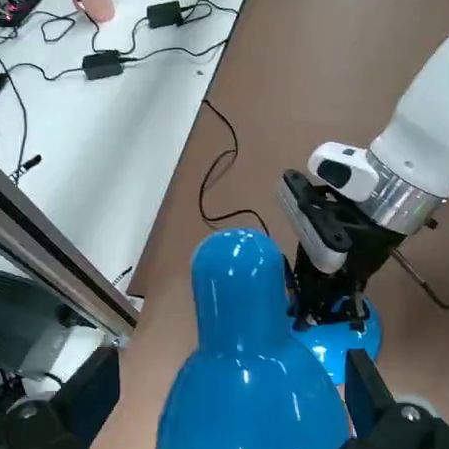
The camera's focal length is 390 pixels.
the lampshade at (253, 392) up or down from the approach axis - down
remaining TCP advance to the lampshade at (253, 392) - 1.7cm
